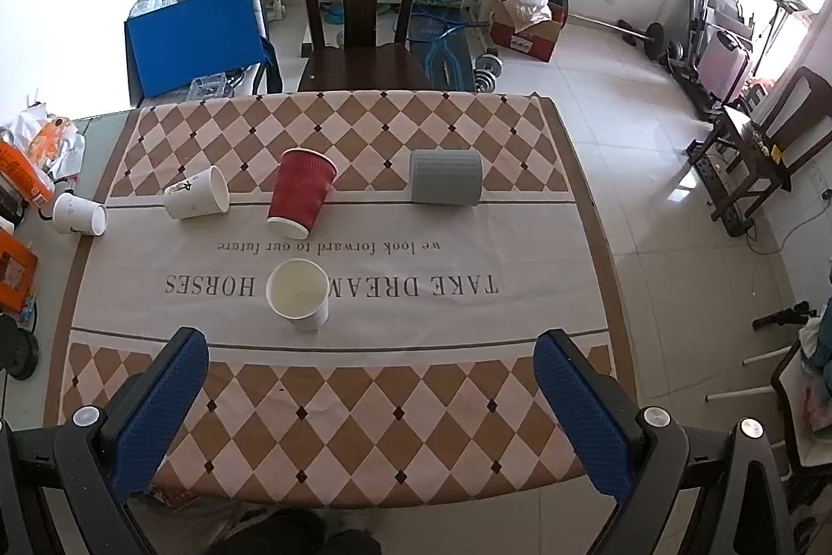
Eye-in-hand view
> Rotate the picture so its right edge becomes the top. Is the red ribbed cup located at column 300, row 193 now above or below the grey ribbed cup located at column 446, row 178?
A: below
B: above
A
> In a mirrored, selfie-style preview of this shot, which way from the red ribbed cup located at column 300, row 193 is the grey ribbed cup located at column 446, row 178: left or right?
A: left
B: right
A
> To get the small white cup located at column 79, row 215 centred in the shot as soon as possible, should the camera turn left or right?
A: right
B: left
B
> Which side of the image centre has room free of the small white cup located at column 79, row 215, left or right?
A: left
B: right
B
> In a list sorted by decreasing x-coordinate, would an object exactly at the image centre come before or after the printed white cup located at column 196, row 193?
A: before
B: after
A
